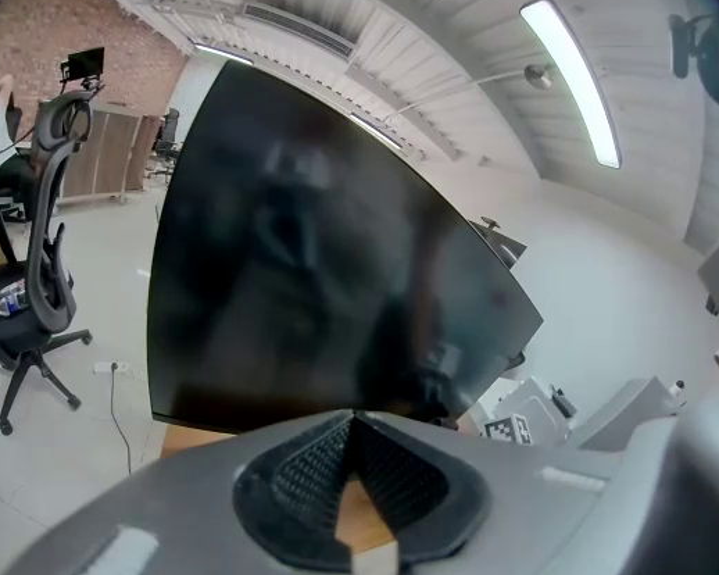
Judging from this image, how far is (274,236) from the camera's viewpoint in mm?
145

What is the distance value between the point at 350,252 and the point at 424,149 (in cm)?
514.9

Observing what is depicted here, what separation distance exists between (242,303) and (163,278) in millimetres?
66

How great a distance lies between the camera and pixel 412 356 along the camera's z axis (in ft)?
0.840

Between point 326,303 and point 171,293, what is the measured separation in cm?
13.0

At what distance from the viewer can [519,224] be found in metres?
2.164

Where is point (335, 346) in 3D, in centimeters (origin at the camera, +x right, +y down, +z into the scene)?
(-2.4, 6.0, 20.6)

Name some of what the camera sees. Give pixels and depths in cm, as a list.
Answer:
- monitor [303,264]: 16.1 cm

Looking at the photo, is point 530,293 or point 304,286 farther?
point 530,293

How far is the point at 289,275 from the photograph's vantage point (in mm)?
161

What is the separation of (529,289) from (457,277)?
2.316 meters

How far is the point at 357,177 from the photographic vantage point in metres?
0.147

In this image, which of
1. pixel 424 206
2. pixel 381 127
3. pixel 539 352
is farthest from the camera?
pixel 381 127

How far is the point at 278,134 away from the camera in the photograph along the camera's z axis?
11.7 cm

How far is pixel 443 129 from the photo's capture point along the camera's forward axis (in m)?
2.966

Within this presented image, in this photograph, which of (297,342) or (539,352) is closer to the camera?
(297,342)

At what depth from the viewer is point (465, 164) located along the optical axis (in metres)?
3.222

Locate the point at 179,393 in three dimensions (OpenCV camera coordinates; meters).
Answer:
(-0.193, 0.110, 0.162)
